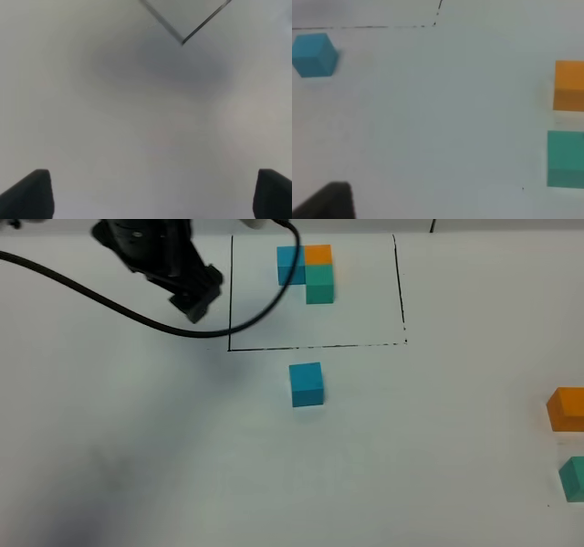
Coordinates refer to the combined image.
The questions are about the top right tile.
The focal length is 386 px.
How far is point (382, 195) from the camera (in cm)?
38.9
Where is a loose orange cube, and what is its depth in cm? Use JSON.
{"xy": [574, 84], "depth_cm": 40.8}
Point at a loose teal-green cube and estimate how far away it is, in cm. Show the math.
Location: (569, 158)
Edges: (570, 131), (570, 187)
Apparent size = 187 − 131 = 56 px
Real size ≈ 5.3 cm
Depth = focal length × real size / apparent size = 386 × 5.3 / 56 = 36.5 cm
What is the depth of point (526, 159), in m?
0.40
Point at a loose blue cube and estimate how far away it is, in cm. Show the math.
Location: (313, 54)
Edges: (312, 34), (314, 76)
Apparent size = √((314 − 312)² + (76 − 34)²) = 42 px
Real size ≈ 5.4 cm
Depth = focal length × real size / apparent size = 386 × 5.4 / 42 = 49.6 cm
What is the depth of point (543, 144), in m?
0.41
